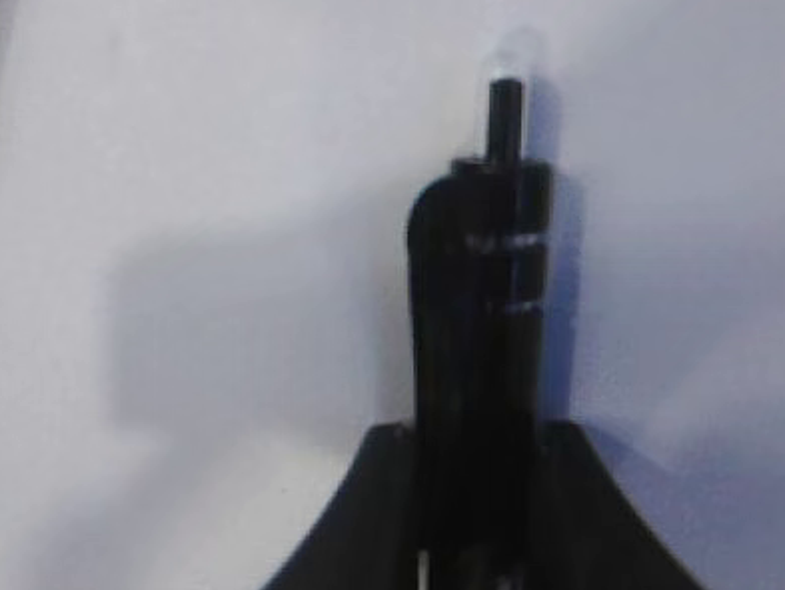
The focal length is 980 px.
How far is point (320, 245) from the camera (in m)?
0.117
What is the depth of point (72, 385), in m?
0.123
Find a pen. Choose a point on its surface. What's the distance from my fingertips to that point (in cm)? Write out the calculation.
Where the fingertips would meet: pixel (467, 452), depth ≈ 12.1 cm
Pen: pixel (480, 225), depth ≈ 10.4 cm
Forward = object depth - fingertip depth = 10.4 - 12.1 = -1.7 cm
Right of the fingertips ≈ 0.2 cm
Down from the fingertips ≈ -2.8 cm
Total distance = sqrt(forward^2 + right^2 + down^2) = sqrt((-1.7)^2 + 0.2^2 + (-2.8)^2) = 3.3 cm
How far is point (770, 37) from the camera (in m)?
0.109
